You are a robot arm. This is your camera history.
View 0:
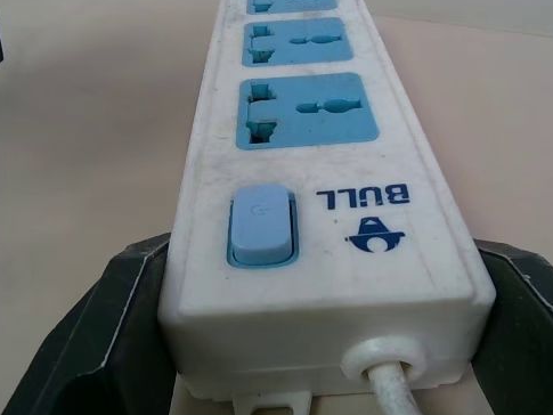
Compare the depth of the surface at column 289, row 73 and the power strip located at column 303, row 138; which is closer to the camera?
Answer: The power strip located at column 303, row 138
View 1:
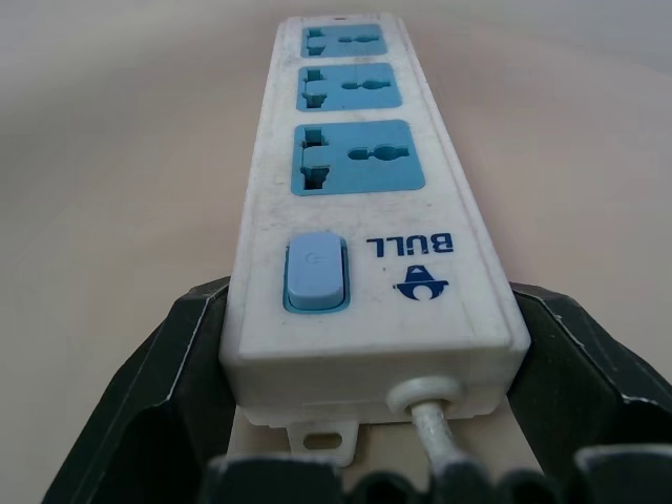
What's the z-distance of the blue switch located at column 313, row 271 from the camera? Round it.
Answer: About 0.08 m
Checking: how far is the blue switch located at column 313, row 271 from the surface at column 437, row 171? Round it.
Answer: About 0.05 m
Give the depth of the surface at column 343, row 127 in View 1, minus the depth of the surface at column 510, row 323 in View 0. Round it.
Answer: 0.05 m
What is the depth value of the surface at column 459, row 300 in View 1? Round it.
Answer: About 0.08 m
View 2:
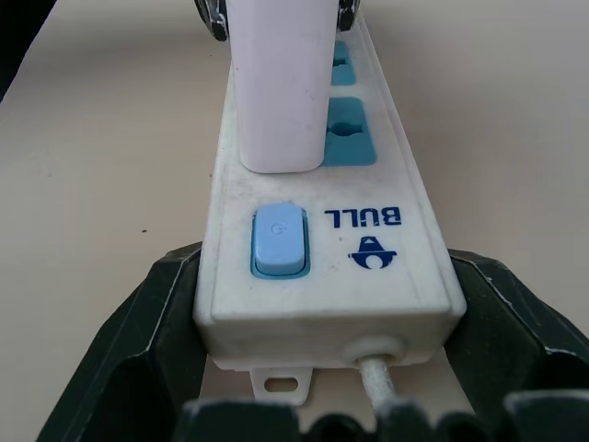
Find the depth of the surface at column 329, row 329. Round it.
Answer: About 0.07 m
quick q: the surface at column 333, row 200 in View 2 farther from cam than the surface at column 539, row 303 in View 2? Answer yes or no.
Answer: Yes
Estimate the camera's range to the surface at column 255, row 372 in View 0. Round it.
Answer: About 0.08 m
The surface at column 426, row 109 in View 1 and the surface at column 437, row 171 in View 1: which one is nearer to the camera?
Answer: The surface at column 437, row 171 in View 1
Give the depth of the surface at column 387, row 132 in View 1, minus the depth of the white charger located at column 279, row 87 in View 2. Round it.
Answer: 0.04 m
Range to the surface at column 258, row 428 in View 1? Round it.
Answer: About 0.10 m
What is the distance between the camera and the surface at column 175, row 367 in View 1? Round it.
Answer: About 0.06 m
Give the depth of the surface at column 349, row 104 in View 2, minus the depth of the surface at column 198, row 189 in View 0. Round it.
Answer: 0.02 m
